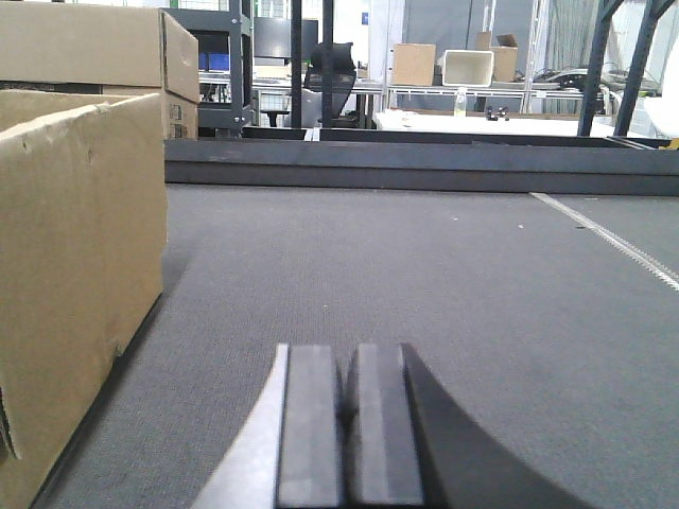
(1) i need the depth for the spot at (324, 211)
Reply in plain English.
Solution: The range from the camera to the spot at (324, 211) is 825 mm.
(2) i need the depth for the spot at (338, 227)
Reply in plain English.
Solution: The range from the camera to the spot at (338, 227) is 759 mm.
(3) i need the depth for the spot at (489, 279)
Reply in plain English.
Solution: The range from the camera to the spot at (489, 279) is 604 mm.
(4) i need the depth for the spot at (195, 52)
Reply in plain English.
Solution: The range from the camera to the spot at (195, 52) is 1110 mm.
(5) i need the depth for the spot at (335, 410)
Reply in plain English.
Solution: The range from the camera to the spot at (335, 410) is 90 mm.
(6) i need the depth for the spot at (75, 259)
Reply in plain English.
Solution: The range from the camera to the spot at (75, 259) is 319 mm.
